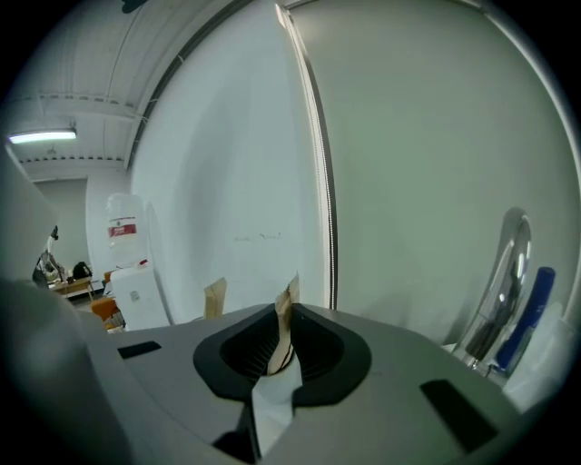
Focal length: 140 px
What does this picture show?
A wide-angle view from a gripper facing pale wall panels, with a shiny metal faucet-like object and a blue item on the right and a room with a ceiling light on the left.
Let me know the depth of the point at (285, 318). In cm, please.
9.7 centimetres.
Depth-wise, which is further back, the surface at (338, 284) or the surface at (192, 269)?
The surface at (192, 269).
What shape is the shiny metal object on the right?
It is a tall, curved shape with a rounded top.
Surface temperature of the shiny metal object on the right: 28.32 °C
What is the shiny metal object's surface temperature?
28.32 °C
